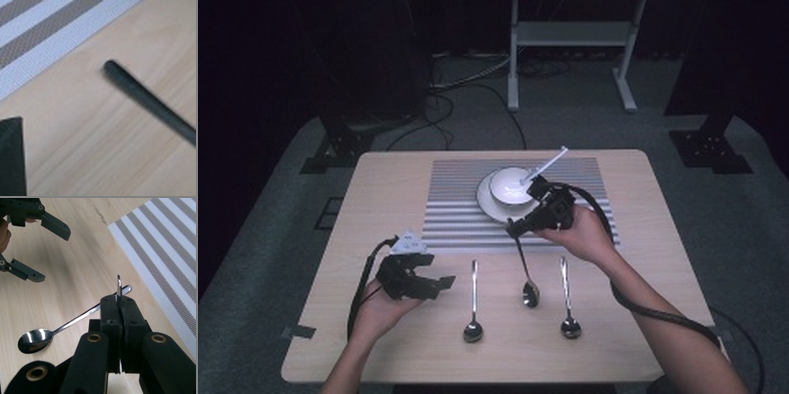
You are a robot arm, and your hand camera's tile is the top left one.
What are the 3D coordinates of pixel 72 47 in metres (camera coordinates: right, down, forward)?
(-0.014, -0.027, 0.210)

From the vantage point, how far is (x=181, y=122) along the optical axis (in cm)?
18.8

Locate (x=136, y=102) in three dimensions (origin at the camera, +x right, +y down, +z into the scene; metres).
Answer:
(0.019, 0.002, 0.193)

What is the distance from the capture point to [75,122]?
18.5 cm

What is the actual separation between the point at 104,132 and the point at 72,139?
16 mm

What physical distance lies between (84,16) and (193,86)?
0.073 meters

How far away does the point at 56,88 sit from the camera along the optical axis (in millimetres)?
195

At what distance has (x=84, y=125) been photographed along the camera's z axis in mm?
184

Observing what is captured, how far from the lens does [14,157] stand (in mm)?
94

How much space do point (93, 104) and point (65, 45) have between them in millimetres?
39

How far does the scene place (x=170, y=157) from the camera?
0.178 meters

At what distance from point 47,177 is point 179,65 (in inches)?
3.65

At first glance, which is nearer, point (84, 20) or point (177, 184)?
point (177, 184)

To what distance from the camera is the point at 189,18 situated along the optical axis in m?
0.227

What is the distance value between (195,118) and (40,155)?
78mm

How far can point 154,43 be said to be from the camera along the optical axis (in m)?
0.215

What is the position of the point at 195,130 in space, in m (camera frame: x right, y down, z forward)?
(0.047, 0.016, 0.186)

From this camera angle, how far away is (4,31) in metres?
0.213

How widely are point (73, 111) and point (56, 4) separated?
72 mm
